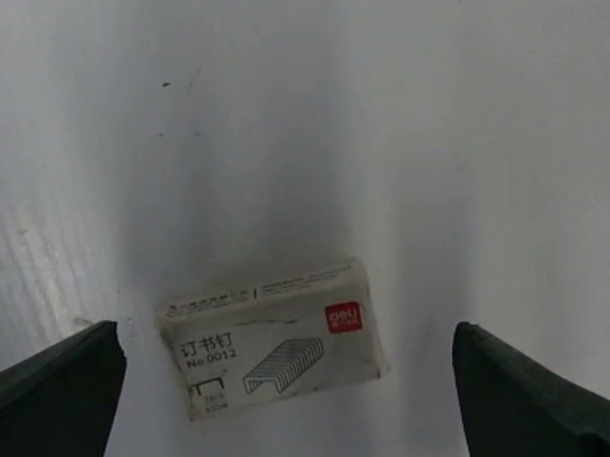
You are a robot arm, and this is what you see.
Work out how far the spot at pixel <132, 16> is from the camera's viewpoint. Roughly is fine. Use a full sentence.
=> The estimated depth of the spot at pixel <132, 16> from the camera is 141 mm.
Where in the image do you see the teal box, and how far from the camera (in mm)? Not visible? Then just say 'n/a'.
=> n/a
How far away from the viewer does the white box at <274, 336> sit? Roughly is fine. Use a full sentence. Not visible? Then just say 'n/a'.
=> The white box at <274, 336> lies at roughly 156 mm from the camera.
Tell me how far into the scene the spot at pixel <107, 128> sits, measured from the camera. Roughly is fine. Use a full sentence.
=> Along the camera's viewing axis, the spot at pixel <107, 128> is 149 mm out.
